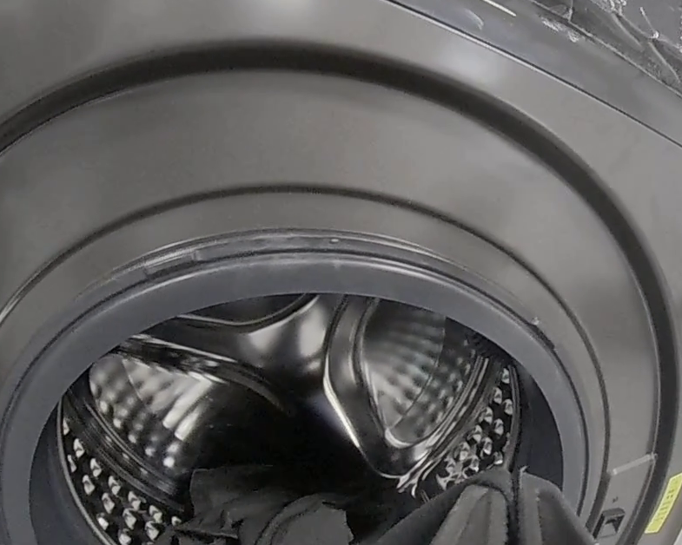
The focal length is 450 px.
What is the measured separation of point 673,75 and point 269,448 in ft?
1.711

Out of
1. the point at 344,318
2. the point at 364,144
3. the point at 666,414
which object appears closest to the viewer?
the point at 364,144

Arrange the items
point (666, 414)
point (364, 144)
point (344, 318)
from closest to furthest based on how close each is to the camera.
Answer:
point (364, 144) < point (666, 414) < point (344, 318)

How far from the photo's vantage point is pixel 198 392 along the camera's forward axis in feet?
1.654

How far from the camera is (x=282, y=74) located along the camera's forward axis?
0.161 metres

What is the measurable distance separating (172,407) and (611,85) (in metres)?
0.513

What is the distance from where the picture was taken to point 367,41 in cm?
15.3

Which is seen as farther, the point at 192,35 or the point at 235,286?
the point at 235,286

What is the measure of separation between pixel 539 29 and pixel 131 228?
0.177 meters

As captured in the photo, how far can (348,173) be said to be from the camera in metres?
0.177

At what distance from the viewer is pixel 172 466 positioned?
52.2 centimetres

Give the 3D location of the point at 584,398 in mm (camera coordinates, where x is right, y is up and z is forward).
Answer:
(127, -72, 217)

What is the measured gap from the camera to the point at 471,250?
0.192 m

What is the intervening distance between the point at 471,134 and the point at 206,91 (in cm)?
10.4

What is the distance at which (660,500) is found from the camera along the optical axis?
24.7 cm

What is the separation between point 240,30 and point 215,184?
0.181 feet

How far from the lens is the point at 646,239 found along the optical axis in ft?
0.629

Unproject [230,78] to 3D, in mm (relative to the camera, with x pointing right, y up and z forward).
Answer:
(-43, 68, 160)

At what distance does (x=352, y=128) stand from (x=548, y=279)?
0.381ft

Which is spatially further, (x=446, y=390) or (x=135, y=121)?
(x=446, y=390)

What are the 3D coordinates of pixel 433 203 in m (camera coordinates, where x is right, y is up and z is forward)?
(0.037, 0.029, 0.184)

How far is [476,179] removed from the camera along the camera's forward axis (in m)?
0.182
